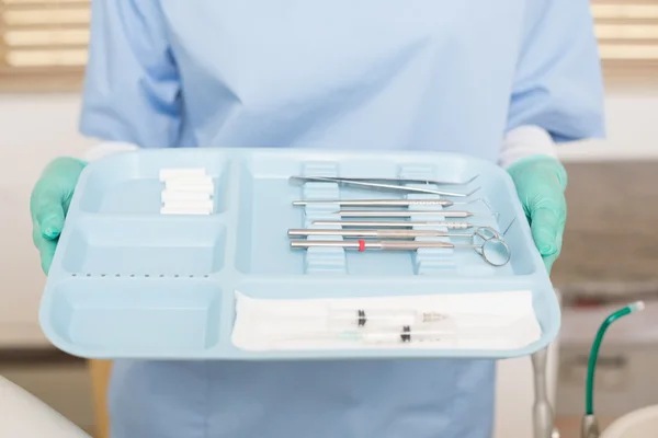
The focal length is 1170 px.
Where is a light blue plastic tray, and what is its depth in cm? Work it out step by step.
Location: (250, 253)
Endpoints: (53, 266), (531, 235)
Span in the image = √((531 − 53)² + (266 − 235)²) = 479 px
Physical span ≈ 33.4 cm
Depth = focal length × physical span ÷ span in the image = 1170 × 33.4 ÷ 479 = 81.6 cm
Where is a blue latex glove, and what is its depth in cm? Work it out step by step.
Location: (543, 202)
Endpoints: (534, 156), (549, 273)
Span in the image = √((549 − 534)² + (273 − 156)²) = 118 px
Physical span ≈ 8.9 cm
Depth = focal length × physical span ÷ span in the image = 1170 × 8.9 ÷ 118 = 88.2 cm
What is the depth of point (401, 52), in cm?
91.2
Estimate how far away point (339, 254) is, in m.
0.816
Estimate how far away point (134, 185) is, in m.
0.888
